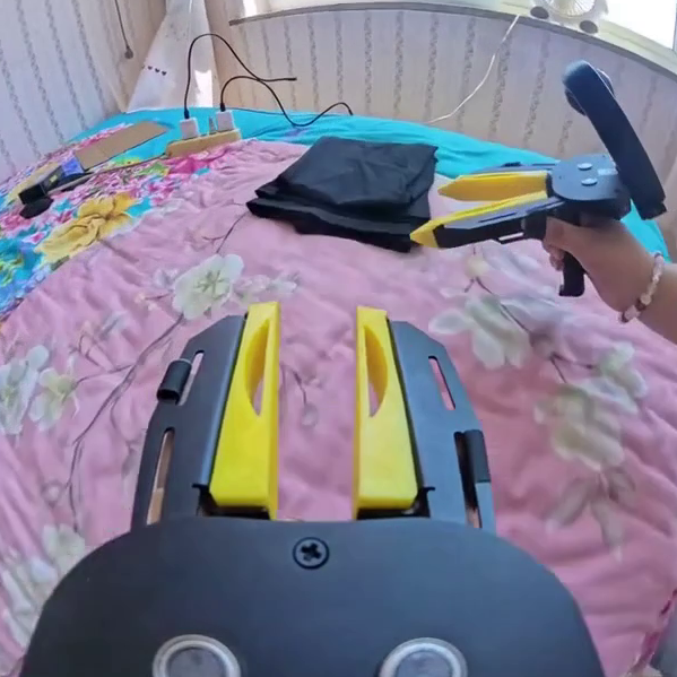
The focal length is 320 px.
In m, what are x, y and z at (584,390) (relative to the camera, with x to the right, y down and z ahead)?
(0.217, 0.051, 0.233)

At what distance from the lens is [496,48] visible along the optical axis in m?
0.67

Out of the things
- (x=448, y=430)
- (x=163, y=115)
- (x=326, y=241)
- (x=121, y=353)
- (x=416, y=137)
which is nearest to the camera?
(x=448, y=430)

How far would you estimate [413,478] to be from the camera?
0.225 ft

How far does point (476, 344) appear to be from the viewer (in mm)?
271

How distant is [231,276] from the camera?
1.109 feet

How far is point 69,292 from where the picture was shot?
1.104 ft

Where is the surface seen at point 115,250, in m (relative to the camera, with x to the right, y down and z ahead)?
(-0.329, -0.123, 0.388)

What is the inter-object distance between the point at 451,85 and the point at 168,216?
1.03m

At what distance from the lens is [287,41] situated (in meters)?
0.92

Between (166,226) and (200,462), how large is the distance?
457 millimetres

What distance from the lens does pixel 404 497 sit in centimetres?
6.5

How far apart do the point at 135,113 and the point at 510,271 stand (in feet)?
4.92

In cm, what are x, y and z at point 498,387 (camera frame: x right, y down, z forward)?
(13.2, 4.2, 24.4)

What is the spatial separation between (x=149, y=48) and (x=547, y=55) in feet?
5.23

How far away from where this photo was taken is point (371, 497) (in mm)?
65

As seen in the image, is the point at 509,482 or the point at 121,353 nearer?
the point at 509,482

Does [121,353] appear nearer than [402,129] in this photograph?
Yes

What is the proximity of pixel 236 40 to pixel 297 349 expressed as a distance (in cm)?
155.0

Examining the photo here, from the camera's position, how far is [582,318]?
0.28 meters

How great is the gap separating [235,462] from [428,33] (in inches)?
49.91

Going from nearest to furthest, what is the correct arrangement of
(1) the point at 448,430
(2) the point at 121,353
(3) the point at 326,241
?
(1) the point at 448,430, (2) the point at 121,353, (3) the point at 326,241

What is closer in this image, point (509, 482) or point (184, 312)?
point (509, 482)
